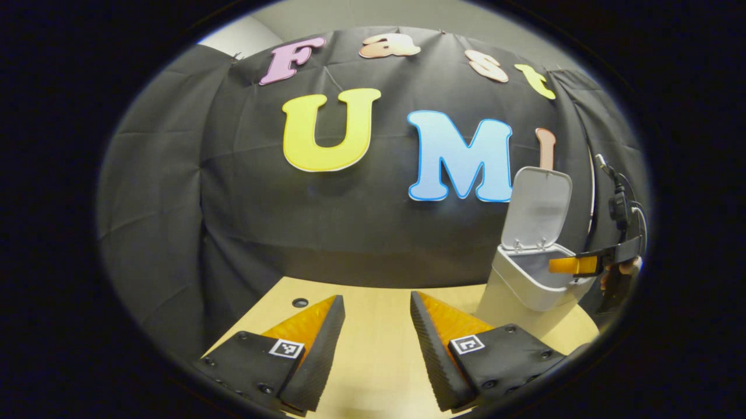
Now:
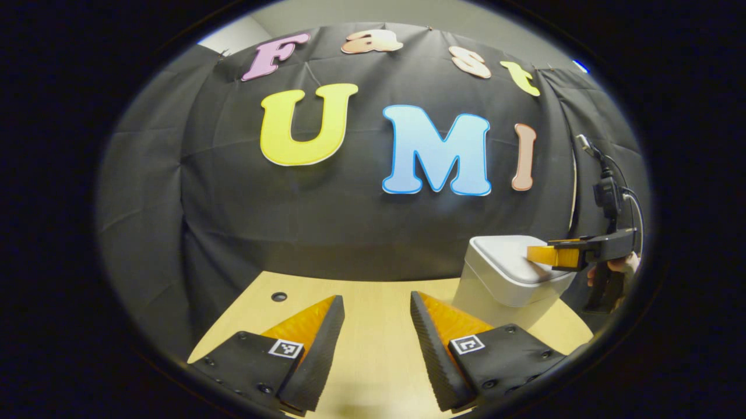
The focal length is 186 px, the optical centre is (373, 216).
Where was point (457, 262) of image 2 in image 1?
[484, 268]
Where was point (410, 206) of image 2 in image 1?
[435, 213]
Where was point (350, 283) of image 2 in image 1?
[374, 289]
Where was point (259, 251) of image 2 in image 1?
[281, 257]
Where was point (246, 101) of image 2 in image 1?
[266, 105]
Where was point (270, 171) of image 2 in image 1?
[293, 176]
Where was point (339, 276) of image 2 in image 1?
[363, 283]
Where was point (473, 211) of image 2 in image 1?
[498, 217]
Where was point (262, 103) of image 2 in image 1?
[284, 108]
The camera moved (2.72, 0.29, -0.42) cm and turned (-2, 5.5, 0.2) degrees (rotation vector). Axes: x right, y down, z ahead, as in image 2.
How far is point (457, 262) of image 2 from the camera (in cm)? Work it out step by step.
Match in image 1: (484, 268)
Lens distortion: too large to triangulate
Depth by eye ≈ 61.6 cm
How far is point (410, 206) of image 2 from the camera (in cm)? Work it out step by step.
Match in image 1: (435, 213)
Lens distortion: small
With the camera's turn undone = (435, 213) rotated by (2, -5.5, -0.2) degrees = (416, 206)
Disparity in x = 416 − 410 = 6 px, too small to triangulate
Depth by eye ≈ 57.5 cm
